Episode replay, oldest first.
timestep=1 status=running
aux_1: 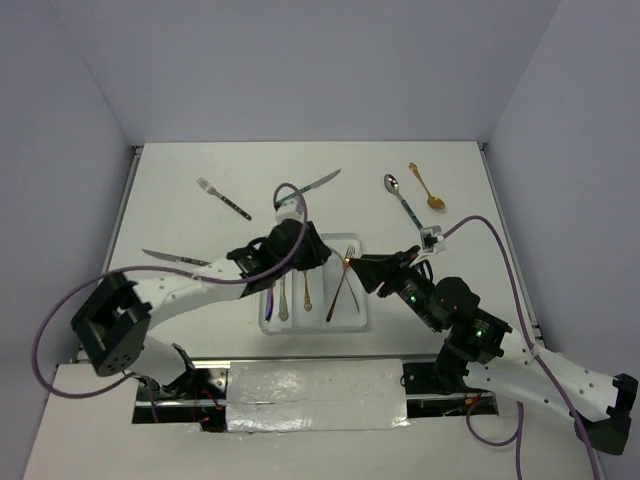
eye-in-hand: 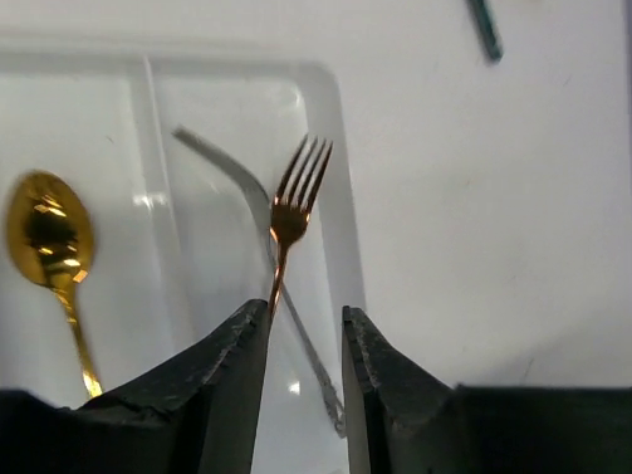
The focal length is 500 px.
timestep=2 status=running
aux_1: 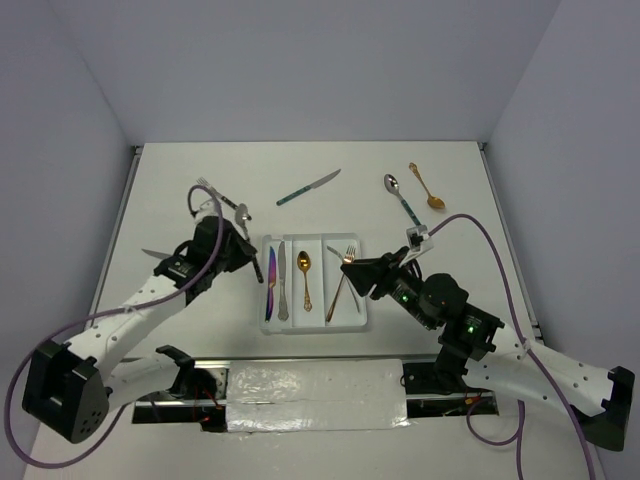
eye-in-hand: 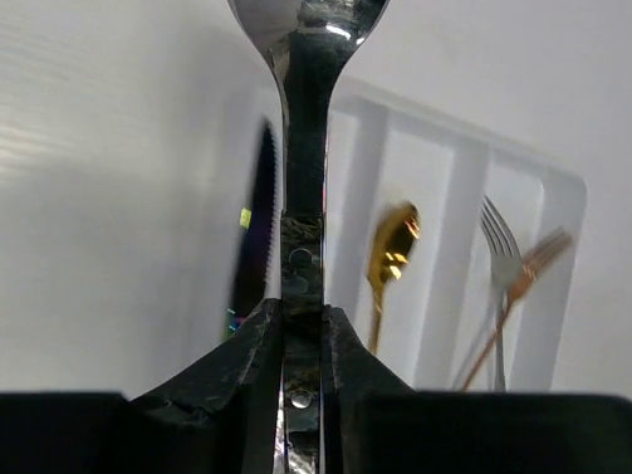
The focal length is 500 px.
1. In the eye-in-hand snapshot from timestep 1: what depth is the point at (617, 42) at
20.5 inches
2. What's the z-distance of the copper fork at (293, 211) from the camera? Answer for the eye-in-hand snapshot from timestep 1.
10.8 inches
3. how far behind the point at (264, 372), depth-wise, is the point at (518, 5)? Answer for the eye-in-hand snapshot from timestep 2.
10.1 inches
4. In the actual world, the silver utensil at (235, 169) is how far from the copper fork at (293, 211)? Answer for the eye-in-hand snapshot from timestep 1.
1.6 inches
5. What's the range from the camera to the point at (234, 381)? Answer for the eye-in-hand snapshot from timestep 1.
4.0 inches
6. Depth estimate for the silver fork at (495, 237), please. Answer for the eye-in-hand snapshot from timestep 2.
14.1 inches
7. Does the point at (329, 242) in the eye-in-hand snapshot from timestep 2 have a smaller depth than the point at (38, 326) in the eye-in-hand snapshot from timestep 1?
no
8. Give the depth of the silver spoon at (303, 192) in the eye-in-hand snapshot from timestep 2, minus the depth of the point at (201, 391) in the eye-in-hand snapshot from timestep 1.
1.9 inches
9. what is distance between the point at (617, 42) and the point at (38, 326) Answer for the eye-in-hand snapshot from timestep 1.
23.2 inches
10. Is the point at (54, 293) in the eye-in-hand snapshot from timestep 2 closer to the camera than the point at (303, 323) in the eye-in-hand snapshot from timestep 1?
yes
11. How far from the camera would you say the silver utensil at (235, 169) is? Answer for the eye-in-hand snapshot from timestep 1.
10.9 inches
